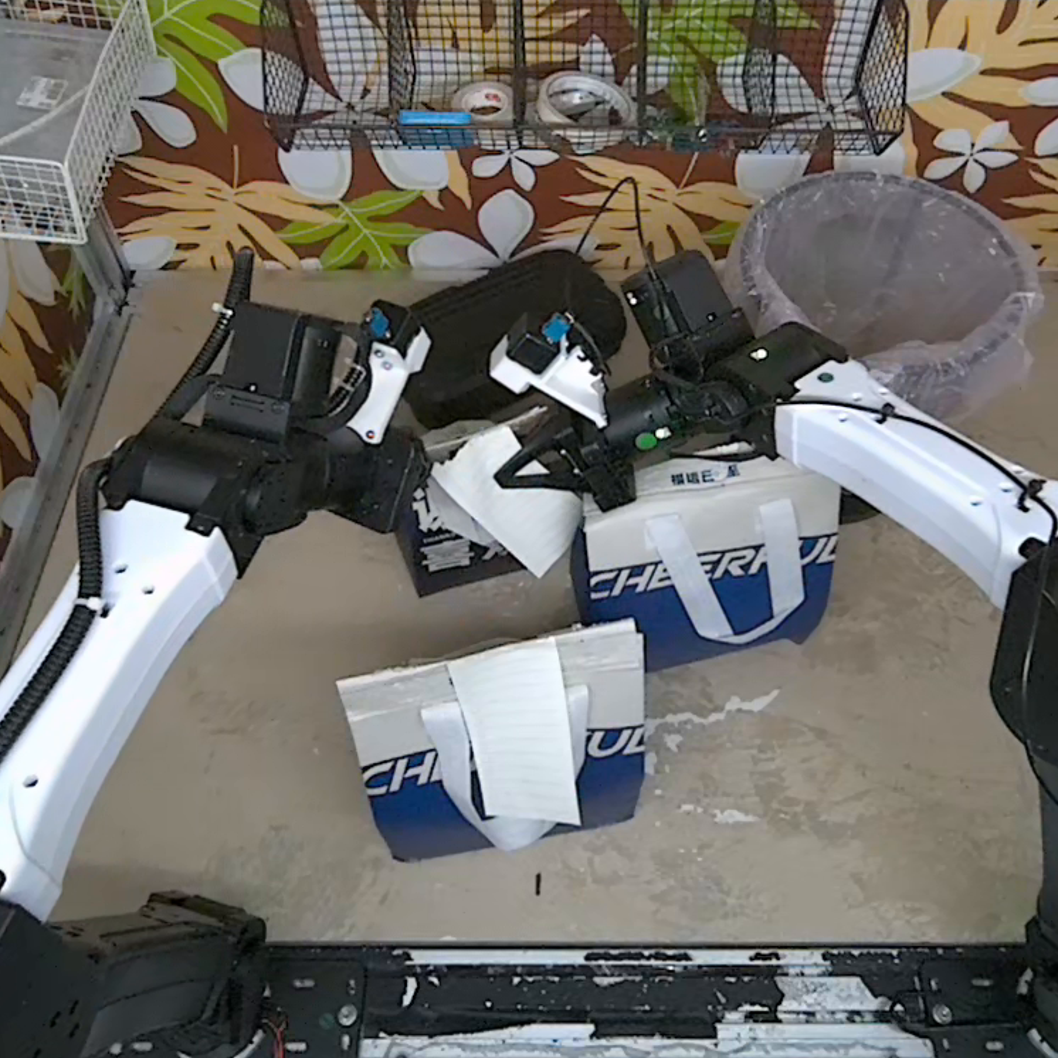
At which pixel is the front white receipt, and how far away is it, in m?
(514, 704), 0.678 m
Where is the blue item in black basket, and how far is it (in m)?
(420, 126), 0.910 m
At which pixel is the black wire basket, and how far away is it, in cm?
(404, 33), 98.1 cm
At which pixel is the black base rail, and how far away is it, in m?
(724, 1006), 0.764 m
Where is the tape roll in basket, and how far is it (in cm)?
(586, 107), 99.2 cm
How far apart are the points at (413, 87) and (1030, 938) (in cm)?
85.7
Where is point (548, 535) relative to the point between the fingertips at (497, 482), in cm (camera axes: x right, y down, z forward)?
4.0, 4.3, 1.5
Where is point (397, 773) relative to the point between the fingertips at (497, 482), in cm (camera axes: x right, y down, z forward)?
-6.1, 18.8, -10.2
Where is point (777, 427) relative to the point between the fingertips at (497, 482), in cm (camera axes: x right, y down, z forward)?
18.5, -5.0, -16.0
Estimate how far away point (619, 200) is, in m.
1.19
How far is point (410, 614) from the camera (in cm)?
95.8
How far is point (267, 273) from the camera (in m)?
1.27
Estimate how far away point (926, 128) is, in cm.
111.2
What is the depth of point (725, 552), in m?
0.79
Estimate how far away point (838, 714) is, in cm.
90.7
